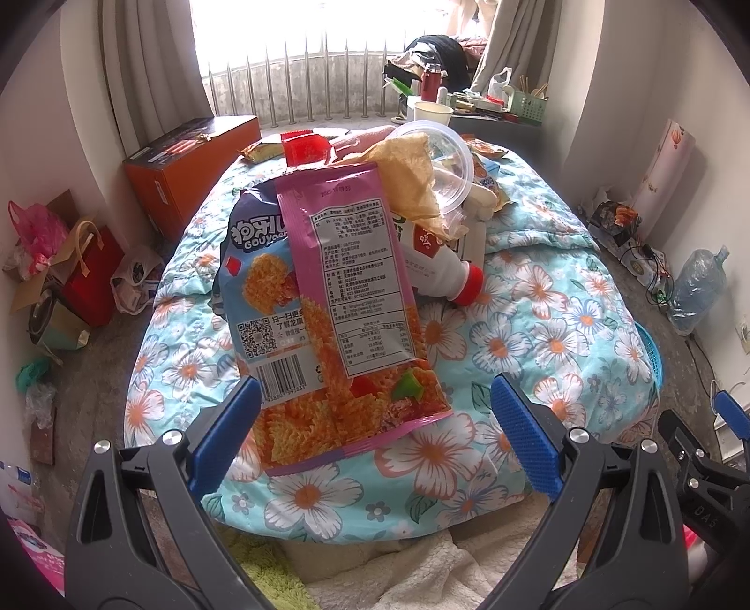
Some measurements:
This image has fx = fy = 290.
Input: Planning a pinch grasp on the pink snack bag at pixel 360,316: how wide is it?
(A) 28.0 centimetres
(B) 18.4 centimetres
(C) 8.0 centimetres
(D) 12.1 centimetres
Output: (C)
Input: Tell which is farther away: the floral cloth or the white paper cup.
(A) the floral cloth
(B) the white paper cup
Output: (B)
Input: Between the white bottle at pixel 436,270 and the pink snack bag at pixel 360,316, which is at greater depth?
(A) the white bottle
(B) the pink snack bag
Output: (A)
